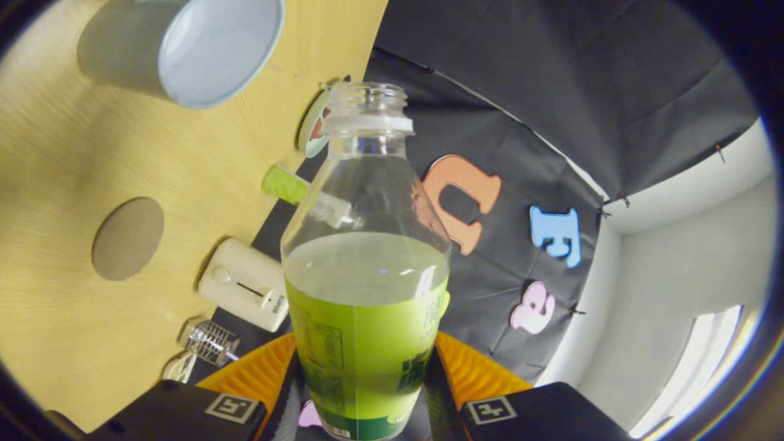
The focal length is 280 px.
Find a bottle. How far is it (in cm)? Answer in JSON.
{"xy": [366, 263], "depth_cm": 8.3}
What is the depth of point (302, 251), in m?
0.088
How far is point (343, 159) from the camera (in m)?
0.093
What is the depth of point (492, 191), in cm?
90.9
